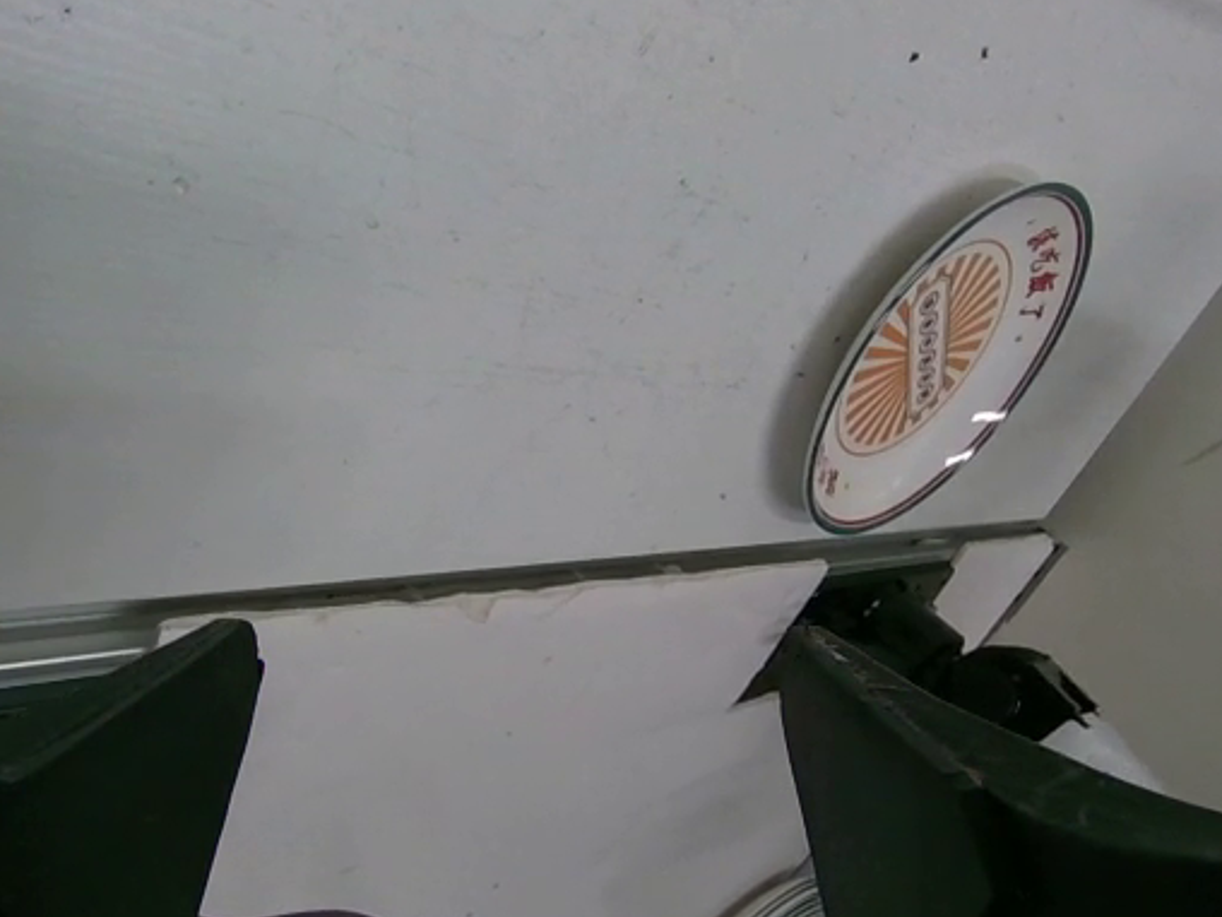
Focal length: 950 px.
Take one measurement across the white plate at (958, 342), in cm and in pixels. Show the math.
True size ≈ 19.7 cm
Edges: (824, 525), (1070, 189)
Size in pixels = √((1070 - 824)² + (525 - 189)²) = 416 px
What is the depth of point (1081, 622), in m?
0.853
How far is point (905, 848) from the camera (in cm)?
9.7
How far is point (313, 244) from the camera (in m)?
0.257
